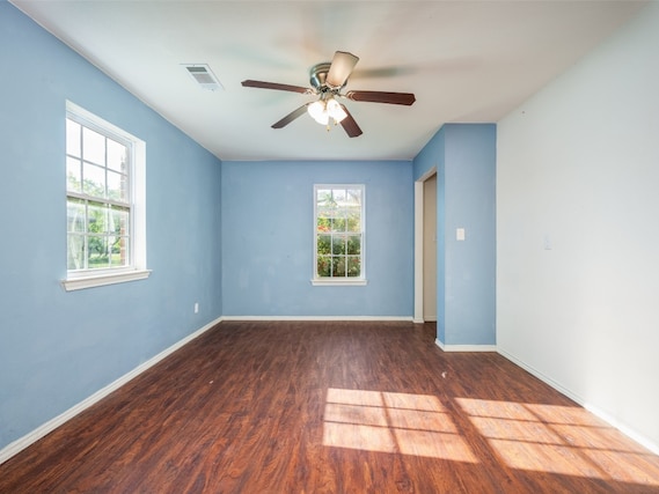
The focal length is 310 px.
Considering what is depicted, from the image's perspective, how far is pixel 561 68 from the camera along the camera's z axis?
2424 mm

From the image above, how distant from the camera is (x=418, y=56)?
2253 mm

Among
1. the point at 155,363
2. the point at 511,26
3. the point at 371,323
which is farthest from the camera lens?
the point at 371,323

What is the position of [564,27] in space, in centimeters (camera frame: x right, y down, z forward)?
(150, -140, 196)

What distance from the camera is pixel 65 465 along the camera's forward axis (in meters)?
1.73

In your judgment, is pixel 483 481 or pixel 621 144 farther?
pixel 621 144

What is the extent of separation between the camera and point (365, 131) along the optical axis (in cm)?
374

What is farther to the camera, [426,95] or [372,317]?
[372,317]

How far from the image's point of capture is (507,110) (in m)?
3.21

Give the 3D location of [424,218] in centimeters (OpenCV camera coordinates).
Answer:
(158, -48, 513)

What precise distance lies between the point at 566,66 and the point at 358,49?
166 centimetres

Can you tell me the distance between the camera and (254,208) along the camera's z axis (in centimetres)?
520

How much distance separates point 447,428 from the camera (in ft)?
6.75

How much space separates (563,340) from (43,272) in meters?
3.86

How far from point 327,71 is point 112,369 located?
2.97 m

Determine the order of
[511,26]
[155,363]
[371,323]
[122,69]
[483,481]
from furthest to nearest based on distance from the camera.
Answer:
[371,323] > [155,363] > [122,69] > [511,26] > [483,481]

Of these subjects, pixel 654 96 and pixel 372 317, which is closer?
pixel 654 96

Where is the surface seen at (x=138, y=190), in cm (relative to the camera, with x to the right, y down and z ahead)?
(-189, -56, 310)

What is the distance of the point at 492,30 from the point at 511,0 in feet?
0.78

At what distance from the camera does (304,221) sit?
17.0 ft

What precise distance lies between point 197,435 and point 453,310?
284cm

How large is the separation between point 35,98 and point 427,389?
350 centimetres

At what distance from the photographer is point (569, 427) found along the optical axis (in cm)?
205
